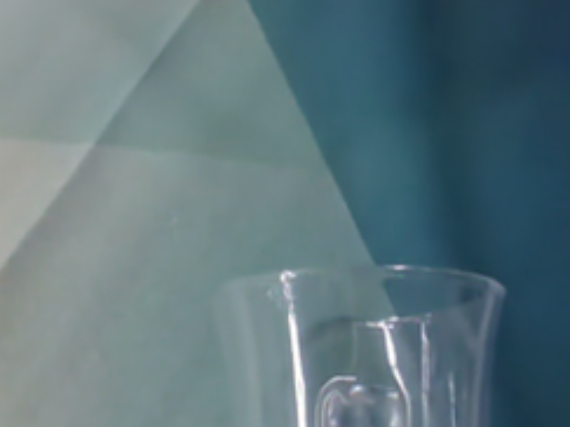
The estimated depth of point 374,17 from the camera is 40.3 cm.
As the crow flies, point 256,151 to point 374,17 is 6.9 cm.
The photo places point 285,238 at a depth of 37.9 cm.
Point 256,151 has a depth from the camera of 39.1 cm.
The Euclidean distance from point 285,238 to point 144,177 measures 5.6 cm.
